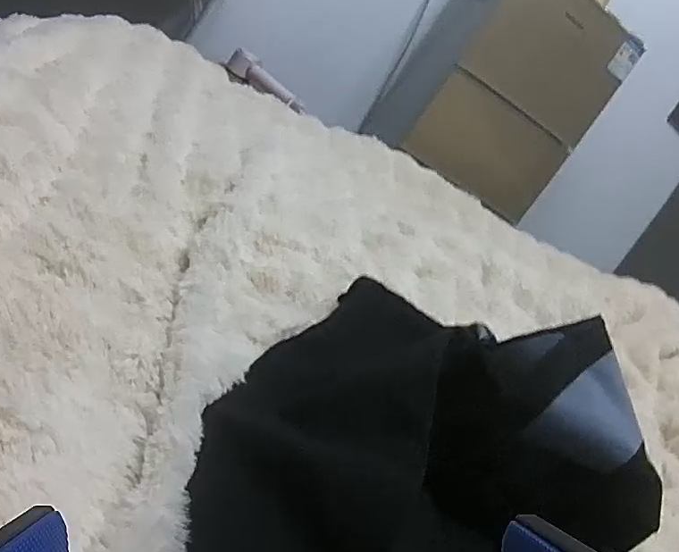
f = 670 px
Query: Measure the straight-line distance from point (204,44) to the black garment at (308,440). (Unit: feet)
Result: 5.1
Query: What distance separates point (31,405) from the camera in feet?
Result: 0.8
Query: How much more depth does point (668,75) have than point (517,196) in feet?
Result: 1.0
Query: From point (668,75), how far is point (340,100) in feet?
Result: 3.5
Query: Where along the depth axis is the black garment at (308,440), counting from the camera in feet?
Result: 1.1
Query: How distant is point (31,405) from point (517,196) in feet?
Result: 4.8
